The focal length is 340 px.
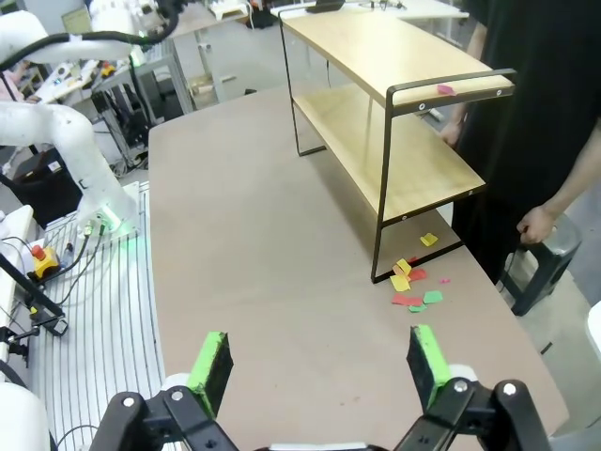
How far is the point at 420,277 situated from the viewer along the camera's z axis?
1.894ft

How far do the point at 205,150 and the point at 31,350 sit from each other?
2.527 ft

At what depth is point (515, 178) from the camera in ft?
2.161

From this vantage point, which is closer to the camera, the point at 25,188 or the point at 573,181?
the point at 573,181

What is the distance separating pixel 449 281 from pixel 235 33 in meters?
3.791

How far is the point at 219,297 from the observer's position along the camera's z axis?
601mm

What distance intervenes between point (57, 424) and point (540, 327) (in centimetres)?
175.4

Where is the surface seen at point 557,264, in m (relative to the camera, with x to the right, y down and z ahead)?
(0.995, 0.121, 1.034)

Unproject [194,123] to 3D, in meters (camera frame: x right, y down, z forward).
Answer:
(-0.329, -0.346, 1.000)

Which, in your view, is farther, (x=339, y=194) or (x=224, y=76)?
(x=224, y=76)

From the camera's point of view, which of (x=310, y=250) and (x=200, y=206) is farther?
(x=200, y=206)

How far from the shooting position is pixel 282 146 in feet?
2.828

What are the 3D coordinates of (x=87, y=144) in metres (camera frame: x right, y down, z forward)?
(-0.543, -0.228, 0.733)

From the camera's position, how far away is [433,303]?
1.781 feet

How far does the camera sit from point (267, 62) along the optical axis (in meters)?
3.078

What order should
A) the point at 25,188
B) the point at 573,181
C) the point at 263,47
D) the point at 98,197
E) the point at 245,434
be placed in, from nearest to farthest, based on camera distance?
the point at 245,434, the point at 573,181, the point at 98,197, the point at 25,188, the point at 263,47

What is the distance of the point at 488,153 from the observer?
68.7 centimetres

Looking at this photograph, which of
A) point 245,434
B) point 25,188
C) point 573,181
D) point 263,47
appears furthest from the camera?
point 263,47

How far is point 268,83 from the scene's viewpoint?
2.837m

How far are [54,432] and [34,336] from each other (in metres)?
0.299

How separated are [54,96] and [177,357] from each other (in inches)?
87.43

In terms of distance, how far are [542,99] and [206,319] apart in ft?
2.529

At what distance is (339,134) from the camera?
0.601 m
